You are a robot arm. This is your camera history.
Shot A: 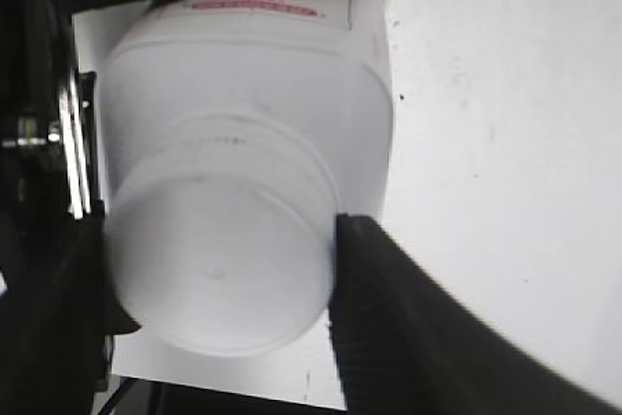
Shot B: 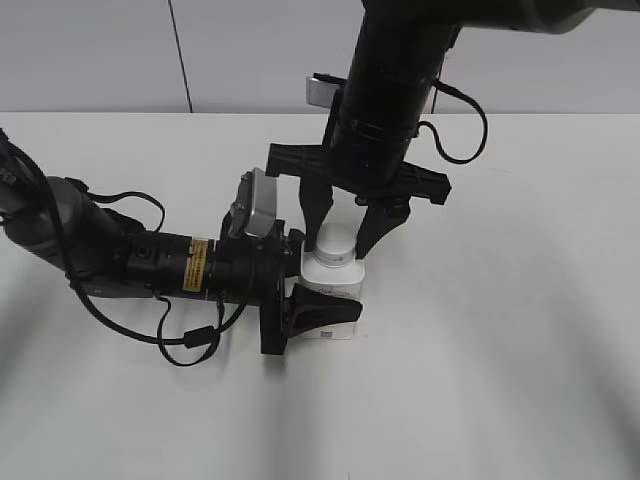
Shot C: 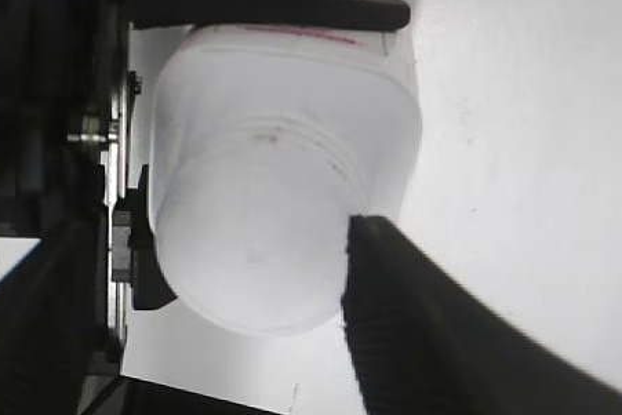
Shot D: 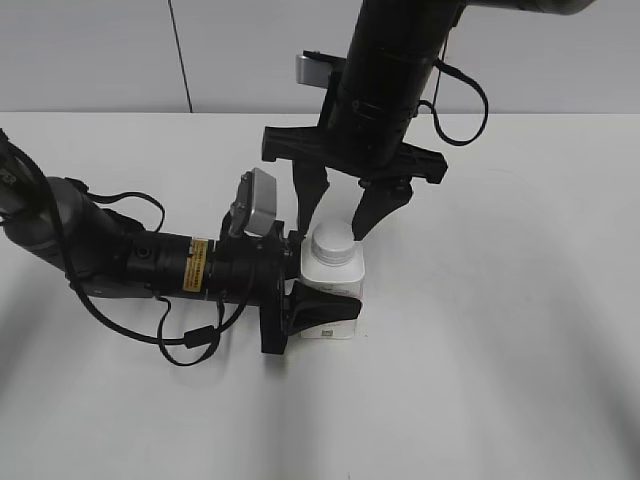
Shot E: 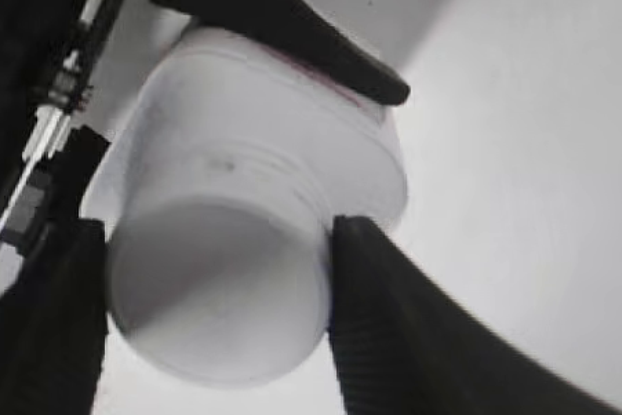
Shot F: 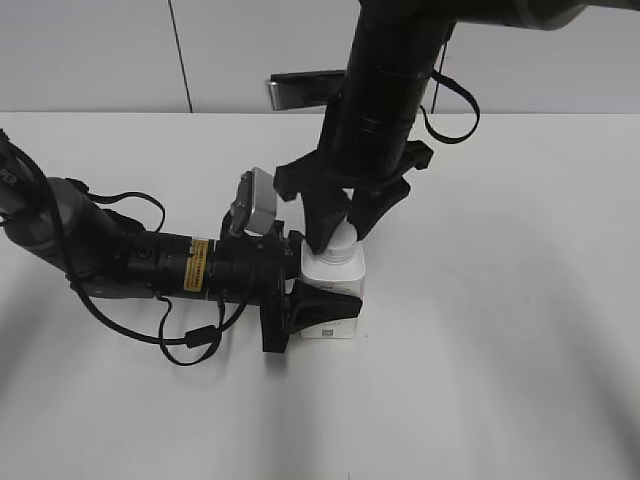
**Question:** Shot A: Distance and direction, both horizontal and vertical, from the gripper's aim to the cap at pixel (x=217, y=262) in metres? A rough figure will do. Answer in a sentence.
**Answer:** Move the gripper 0.00 m to the left and 0.01 m up.

